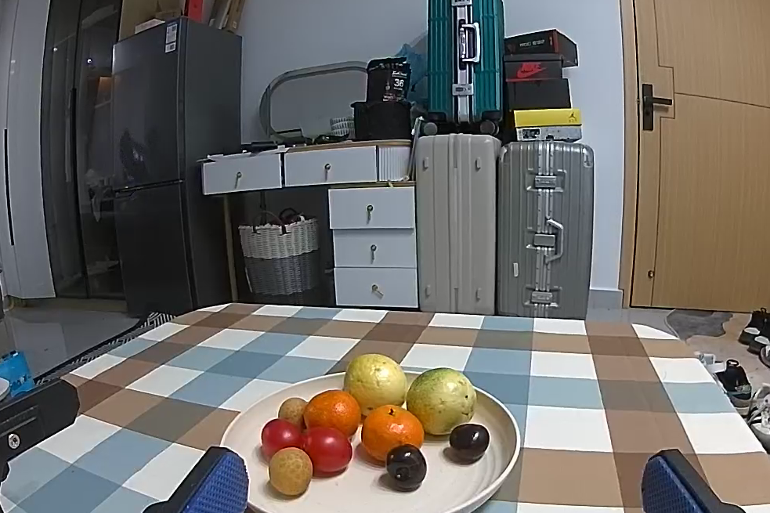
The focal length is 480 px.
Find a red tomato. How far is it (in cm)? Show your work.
Position in the image: (328, 448)
Edge pixels: (315, 428), (341, 471)
Apparent span = sqrt((341 - 315)^2 + (471 - 428)^2) = 50 px
True span: about 3.2 cm
Distance from the camera = focal length * true span / apparent span = 480 * 3.2 / 50 = 30.7 cm
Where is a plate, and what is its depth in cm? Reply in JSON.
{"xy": [354, 504], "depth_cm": 27.0}
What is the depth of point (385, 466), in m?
0.310
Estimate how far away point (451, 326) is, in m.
0.606
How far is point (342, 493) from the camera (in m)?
0.280
